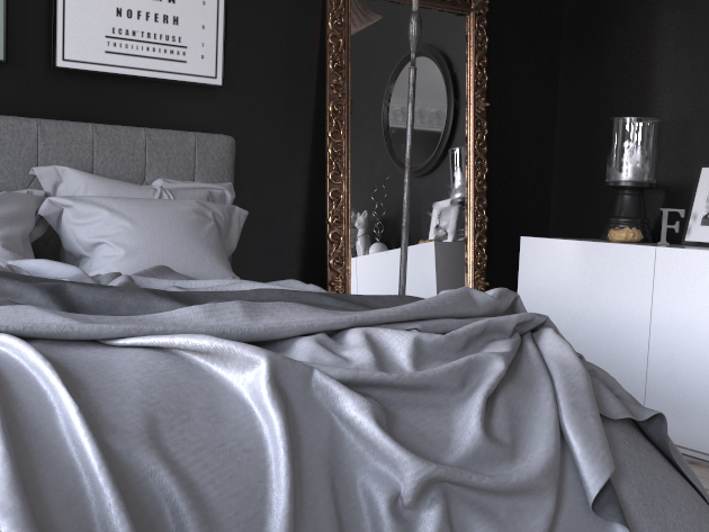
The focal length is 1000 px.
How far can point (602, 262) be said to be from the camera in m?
4.59

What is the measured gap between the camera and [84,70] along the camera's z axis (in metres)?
4.43

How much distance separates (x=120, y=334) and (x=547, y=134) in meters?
4.12

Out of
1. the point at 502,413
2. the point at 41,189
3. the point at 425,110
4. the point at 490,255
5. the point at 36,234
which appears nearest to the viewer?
the point at 502,413

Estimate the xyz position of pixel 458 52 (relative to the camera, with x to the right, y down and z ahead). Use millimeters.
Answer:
(562, -1149, 5410)

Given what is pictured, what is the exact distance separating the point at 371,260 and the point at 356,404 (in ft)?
10.00

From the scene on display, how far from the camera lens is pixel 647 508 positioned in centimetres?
234

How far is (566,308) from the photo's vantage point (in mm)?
4800

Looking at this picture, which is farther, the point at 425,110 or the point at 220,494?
the point at 425,110

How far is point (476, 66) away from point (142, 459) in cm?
401

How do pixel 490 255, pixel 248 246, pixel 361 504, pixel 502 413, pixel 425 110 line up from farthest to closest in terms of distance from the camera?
pixel 490 255 → pixel 425 110 → pixel 248 246 → pixel 502 413 → pixel 361 504

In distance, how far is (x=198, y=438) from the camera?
1.95 meters

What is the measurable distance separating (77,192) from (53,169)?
0.45 feet

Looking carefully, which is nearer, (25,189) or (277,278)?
(25,189)

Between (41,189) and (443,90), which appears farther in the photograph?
(443,90)

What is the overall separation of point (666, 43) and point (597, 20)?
557 millimetres

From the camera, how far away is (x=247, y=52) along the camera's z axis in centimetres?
486

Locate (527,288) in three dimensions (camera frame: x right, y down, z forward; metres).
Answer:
(0.88, 0.11, 5.06)

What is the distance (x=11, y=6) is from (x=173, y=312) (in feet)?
8.09

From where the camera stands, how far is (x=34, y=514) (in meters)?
1.70

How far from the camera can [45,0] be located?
4387 mm

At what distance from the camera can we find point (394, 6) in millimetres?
5210

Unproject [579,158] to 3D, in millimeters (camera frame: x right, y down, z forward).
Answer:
(1283, -617, 5683)
